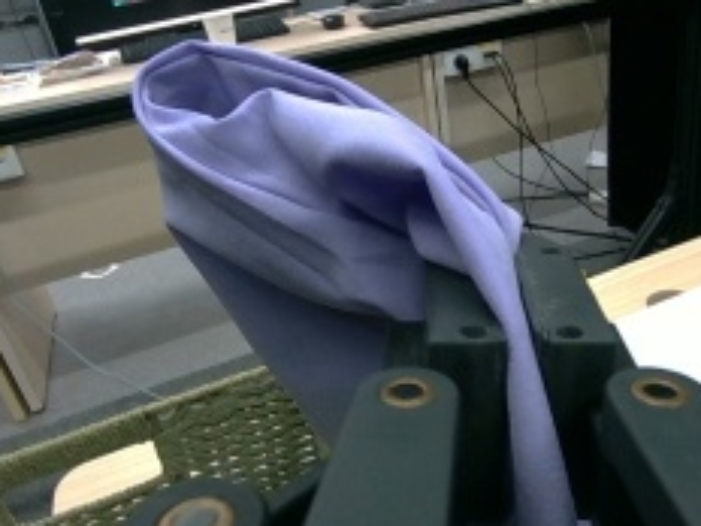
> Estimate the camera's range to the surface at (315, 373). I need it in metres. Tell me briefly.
Roughly 0.14 meters from the viewpoint.
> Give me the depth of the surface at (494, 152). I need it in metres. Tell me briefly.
Looks like 1.87 meters.
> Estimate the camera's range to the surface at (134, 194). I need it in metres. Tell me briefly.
1.63 meters, roughly.
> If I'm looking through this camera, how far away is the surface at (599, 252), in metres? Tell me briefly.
The depth is 1.89 meters.
